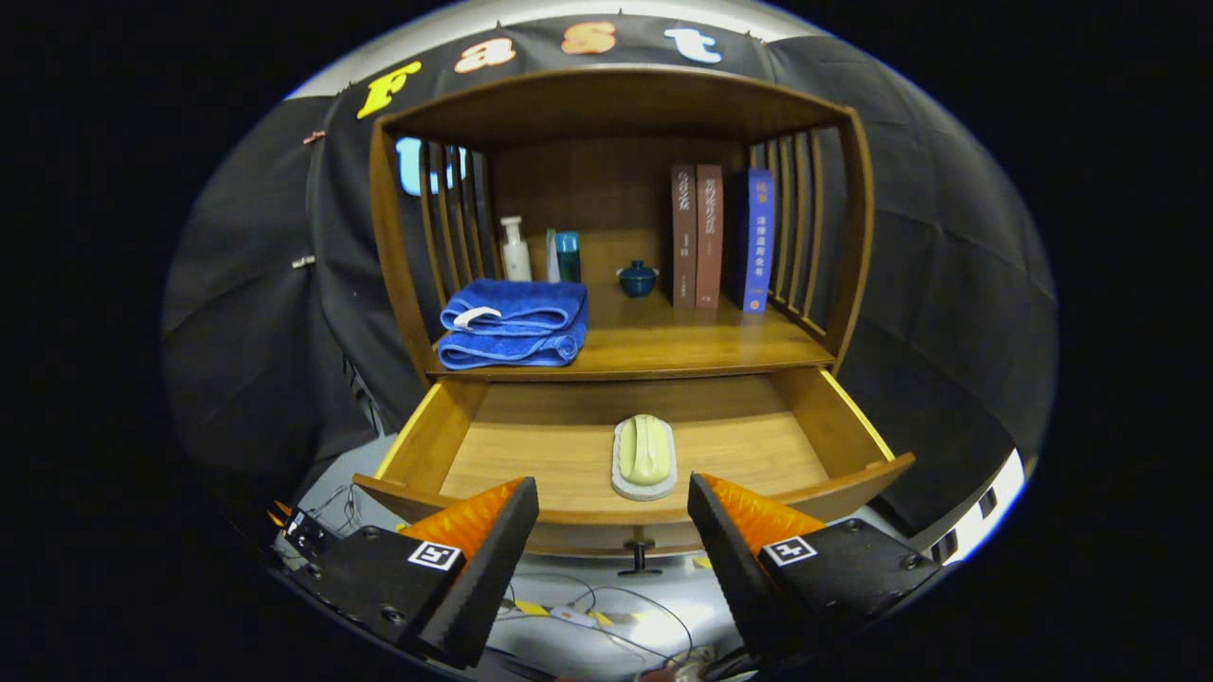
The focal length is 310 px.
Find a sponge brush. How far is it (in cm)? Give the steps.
Location: (644, 457)
Endpoints: (612, 457), (676, 457)
Span in pixels = 676 - 612 = 64 px
Real span: about 7.1 cm
Depth = focal length * real span / span in pixels = 310 * 7.1 / 64 = 34.4 cm
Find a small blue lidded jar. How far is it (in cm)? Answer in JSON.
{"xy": [639, 278], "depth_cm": 50.0}
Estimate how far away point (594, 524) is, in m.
0.162
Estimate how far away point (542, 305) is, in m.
0.364
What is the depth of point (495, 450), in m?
0.358
